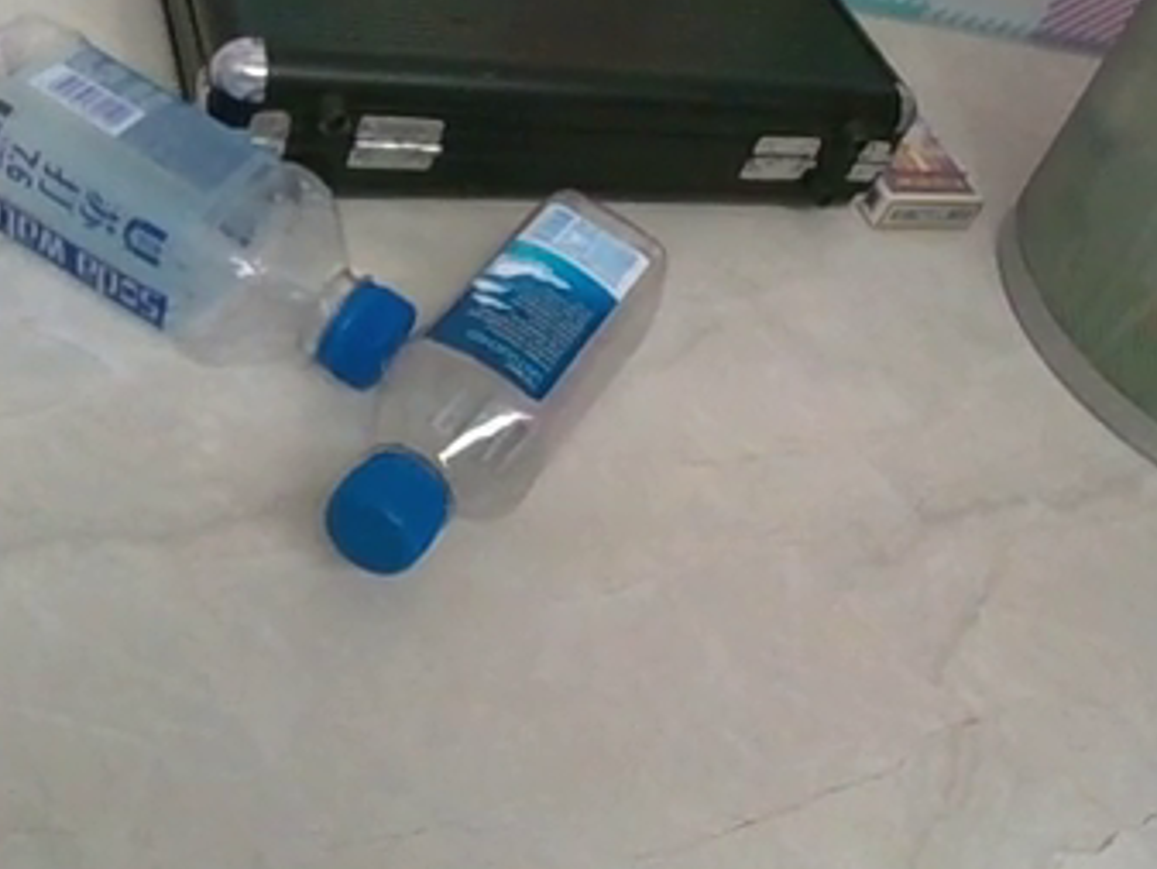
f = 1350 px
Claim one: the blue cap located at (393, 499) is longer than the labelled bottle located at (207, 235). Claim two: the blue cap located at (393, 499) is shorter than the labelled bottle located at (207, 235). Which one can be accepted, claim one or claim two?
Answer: Claim two
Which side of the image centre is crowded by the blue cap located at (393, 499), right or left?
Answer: Left
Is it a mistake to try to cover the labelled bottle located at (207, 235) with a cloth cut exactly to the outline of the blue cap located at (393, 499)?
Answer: Yes
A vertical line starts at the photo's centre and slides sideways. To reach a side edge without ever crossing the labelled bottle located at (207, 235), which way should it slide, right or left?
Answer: Right
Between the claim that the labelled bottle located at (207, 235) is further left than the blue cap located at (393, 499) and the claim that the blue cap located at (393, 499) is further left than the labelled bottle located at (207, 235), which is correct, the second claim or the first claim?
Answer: The first claim
